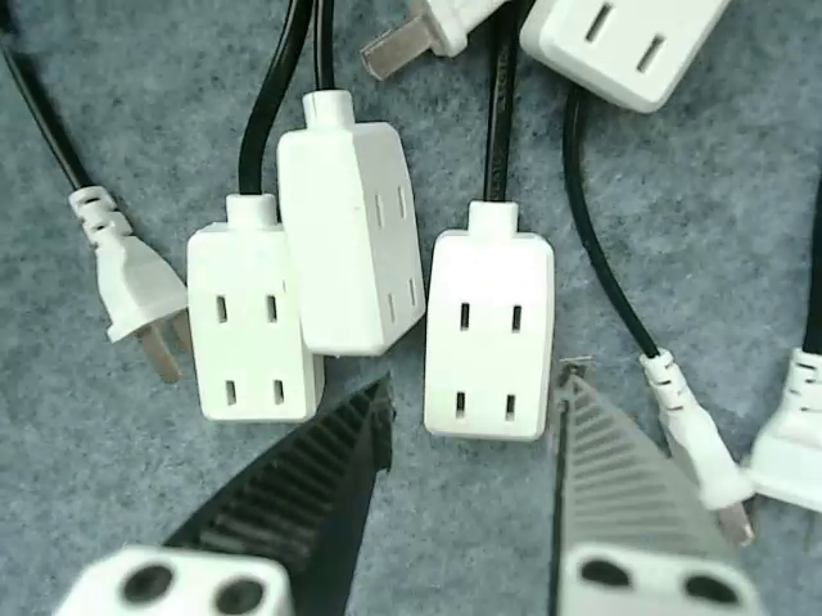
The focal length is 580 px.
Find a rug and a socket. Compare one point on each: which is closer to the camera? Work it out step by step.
Rug: pixel (103, 487), depth ≈ 18.3 cm
Socket: pixel (488, 321), depth ≈ 13.5 cm
Comparison: 13.5 < 18.3
Closer: socket
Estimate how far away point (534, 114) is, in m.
0.138
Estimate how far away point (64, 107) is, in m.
0.148
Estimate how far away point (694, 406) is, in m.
0.148
